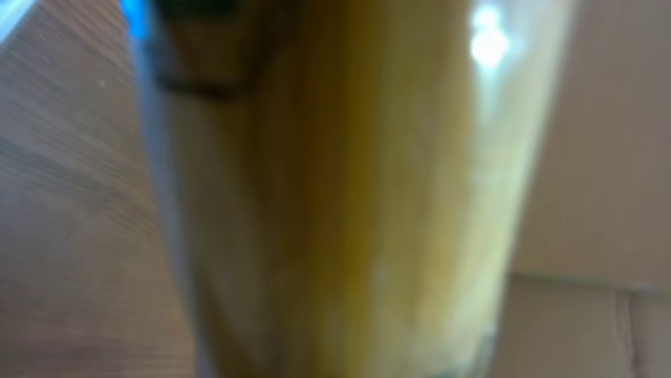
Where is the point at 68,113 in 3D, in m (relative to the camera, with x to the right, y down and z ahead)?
(-0.176, -0.049, 0.225)

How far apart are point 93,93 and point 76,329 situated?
0.161 metres

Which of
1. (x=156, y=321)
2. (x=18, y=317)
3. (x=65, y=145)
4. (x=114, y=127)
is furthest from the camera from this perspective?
(x=156, y=321)

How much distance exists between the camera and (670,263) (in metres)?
0.529

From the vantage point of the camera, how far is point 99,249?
0.239 metres

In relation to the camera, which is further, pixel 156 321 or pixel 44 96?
pixel 156 321

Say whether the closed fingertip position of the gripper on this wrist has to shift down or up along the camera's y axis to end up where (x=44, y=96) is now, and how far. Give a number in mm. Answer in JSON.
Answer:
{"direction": "up", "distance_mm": 93}

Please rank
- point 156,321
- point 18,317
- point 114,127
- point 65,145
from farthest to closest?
point 156,321 → point 114,127 → point 65,145 → point 18,317

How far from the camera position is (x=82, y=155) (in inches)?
9.09

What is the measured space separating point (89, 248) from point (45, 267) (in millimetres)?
26

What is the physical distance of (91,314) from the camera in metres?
0.234

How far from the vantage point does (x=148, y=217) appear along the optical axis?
0.270 metres

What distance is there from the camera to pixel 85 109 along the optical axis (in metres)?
0.233

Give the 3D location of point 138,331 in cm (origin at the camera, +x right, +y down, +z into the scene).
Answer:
(-15.0, 11.2, 26.2)

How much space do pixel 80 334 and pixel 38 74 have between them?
0.171 m

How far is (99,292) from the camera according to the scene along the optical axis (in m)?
0.238

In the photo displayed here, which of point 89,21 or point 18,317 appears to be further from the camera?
point 89,21

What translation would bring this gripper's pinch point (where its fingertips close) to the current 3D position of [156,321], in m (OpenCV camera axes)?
(-0.143, 0.074, 0.180)

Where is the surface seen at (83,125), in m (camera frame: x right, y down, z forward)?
(-0.171, -0.043, 0.232)

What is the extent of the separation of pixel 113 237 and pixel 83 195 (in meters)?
0.037

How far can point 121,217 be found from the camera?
0.253m

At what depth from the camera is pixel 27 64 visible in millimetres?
207

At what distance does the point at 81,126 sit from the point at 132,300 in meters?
0.133

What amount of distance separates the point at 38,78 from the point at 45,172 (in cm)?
5.9

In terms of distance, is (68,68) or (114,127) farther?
(114,127)

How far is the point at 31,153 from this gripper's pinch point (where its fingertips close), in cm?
22.3
